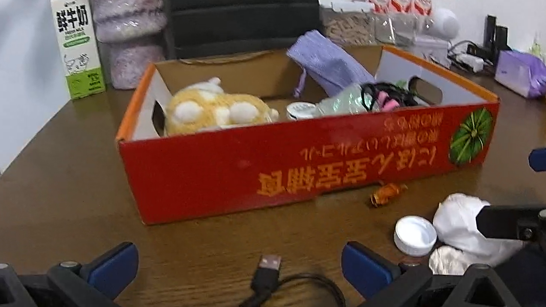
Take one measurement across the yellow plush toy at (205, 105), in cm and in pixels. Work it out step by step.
Physical size ≈ 8.8 cm
Edges: (166, 111), (259, 98)
Size in the image = √((259 - 166)² + (111 - 98)²) = 94 px
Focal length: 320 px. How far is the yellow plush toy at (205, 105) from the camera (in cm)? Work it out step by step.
Depth = focal length × physical size / size in the image = 320 × 8.8 / 94 = 30.0 cm
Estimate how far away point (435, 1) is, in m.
0.604
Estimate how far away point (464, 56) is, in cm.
57.3
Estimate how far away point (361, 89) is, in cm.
28.0
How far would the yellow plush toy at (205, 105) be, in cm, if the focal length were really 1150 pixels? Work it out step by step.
Depth = focal length × physical size / size in the image = 1150 × 8.8 / 94 = 107.7 cm
